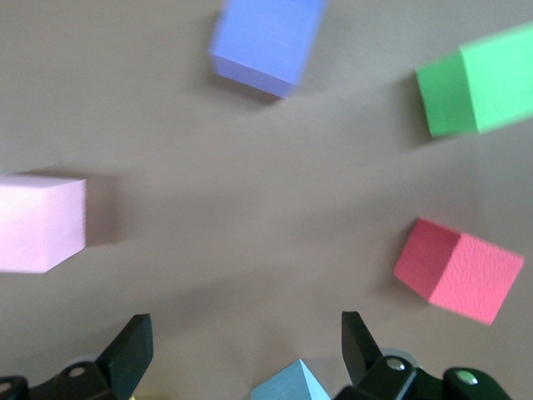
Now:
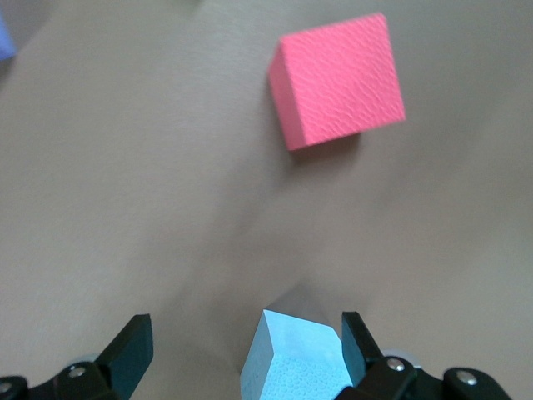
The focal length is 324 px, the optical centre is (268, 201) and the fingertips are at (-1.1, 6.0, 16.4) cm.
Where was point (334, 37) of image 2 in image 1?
[489, 254]
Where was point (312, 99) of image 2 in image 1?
[451, 279]
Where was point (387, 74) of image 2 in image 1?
[501, 293]
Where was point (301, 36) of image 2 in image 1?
[473, 240]
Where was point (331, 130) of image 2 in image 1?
[447, 303]
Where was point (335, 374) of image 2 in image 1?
out of view
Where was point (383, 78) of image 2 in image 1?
[497, 294]
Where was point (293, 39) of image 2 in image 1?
[468, 240]
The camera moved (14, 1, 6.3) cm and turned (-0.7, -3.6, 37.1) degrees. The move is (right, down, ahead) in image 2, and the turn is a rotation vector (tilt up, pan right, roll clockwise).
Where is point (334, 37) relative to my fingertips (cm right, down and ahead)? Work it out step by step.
Match in image 1: (489, 254)
Lens distortion: small
With the camera's turn undone = (489, 254) rotated by (0.7, 3.6, -37.1) degrees = (504, 95)
Shift in x = 504 - 334 = 170 px
Pixels from centre = 504 - 268 = 236 px
Depth = (focal length × move right - pixels from centre × move ahead) / shift = (324 × 14 - 236 × 6.3) / 170 = (4536 - 1486.8) / 170 = 3049.2 / 170 = 17.9 cm
Right of the camera = (x - centre x) × depth / focal length = (334 - 268) × 17.9 / 324 = 3.6 cm
Down from the camera = (y - centre y) × depth / focal length = (37 - 201) × 17.9 / 324 = -9.1 cm
Offset = (right, down, depth) - fingertips = (3.6, -9.1, 17.9) - (-1.1, 6.0, 16.4) = (4.7, -15.1, 1.5) cm
Between the fingers? no
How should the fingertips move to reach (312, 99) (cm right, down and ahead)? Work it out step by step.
Match in image 1: (451, 279)
Lens distortion: small
With the camera's turn undone = (451, 279) rotated by (0.7, 3.6, -37.1) degrees = (487, 141)
Shift in x = 487 - 312 = 175 px
Pixels from centre = 487 - 268 = 219 px
Depth = (focal length × move right - pixels from centre × move ahead) / shift = (324 × 14 - 219 × 6.3) / 175 = (4536 - 1379.7) / 175 = 3156.3 / 175 = 18.0 cm
Right of the camera = (x - centre x) × depth / focal length = (312 - 268) × 18.0 / 324 = 2.4 cm
Down from the camera = (y - centre y) × depth / focal length = (99 - 201) × 18.0 / 324 = -5.7 cm
Offset = (right, down, depth) - fingertips = (2.4, -5.7, 18.0) - (-1.1, 6.0, 16.4) = (3.5, -11.7, 1.6) cm
Between the fingers? no
